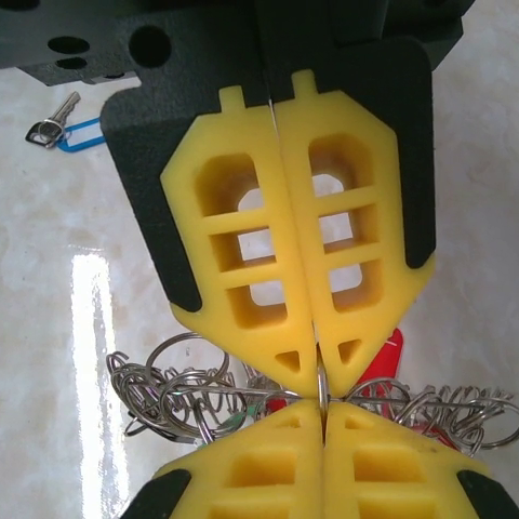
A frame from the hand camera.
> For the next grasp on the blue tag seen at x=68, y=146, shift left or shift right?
left
